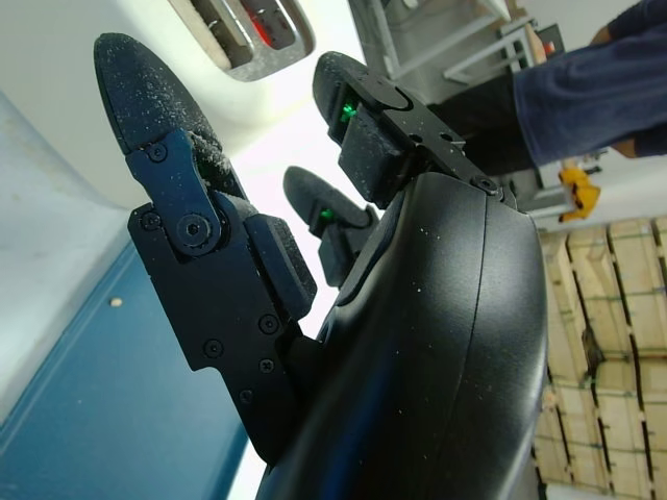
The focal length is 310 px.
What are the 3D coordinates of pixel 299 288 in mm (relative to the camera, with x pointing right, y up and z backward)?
(-5, -10, -74)

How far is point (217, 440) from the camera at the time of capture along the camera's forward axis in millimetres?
254

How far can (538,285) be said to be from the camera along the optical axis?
0.224 feet

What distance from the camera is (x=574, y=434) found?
2.210 metres

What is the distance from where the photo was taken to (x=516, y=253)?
0.070m

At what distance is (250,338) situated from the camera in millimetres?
72

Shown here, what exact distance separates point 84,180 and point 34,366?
0.403 ft

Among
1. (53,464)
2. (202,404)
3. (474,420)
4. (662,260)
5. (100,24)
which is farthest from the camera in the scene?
(662,260)

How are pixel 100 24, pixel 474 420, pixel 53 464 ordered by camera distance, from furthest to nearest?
pixel 53 464 → pixel 100 24 → pixel 474 420

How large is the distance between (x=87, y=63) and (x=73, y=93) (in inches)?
1.05

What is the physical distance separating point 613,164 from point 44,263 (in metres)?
3.264

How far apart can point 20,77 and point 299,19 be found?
15.9cm

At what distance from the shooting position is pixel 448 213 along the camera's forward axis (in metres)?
0.071

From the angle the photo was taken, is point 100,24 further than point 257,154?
No

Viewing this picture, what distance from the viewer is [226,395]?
0.268 metres

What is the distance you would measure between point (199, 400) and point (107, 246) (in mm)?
139

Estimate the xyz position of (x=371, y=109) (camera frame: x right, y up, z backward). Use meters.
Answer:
(0.015, 0.042, -0.097)

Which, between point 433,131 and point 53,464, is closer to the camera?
point 433,131

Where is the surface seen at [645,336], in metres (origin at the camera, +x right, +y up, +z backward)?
(2.220, -0.635, -2.080)

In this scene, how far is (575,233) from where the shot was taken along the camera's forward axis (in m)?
2.301

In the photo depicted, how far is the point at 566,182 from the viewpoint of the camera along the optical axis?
228.0cm

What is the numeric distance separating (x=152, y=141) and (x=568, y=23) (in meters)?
3.349
